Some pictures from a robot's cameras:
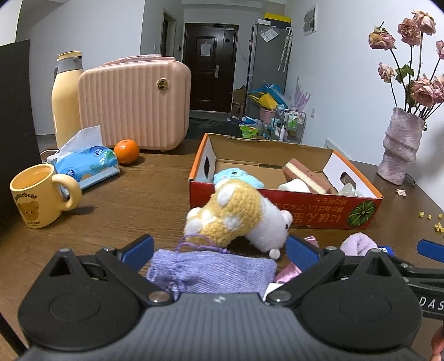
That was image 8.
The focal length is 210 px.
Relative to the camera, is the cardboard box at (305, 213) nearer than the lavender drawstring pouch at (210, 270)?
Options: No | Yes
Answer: No
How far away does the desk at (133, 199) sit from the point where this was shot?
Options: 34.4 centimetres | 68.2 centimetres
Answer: 34.4 centimetres
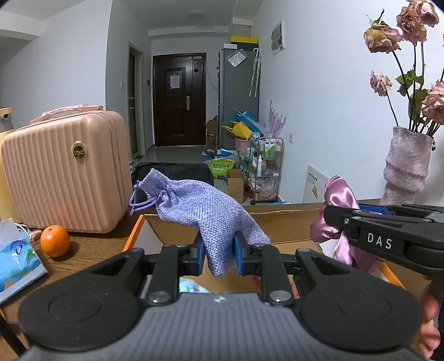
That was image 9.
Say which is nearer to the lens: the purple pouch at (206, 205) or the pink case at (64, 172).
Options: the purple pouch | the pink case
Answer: the purple pouch
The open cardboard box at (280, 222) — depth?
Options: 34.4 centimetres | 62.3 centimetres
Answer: 34.4 centimetres
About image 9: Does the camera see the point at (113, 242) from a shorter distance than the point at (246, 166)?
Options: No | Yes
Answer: Yes
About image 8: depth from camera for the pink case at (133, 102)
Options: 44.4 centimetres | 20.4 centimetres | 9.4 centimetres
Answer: 44.4 centimetres
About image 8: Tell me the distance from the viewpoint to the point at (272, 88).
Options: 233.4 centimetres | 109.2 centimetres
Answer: 233.4 centimetres
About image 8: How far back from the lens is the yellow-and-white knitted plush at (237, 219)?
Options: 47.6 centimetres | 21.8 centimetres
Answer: 21.8 centimetres
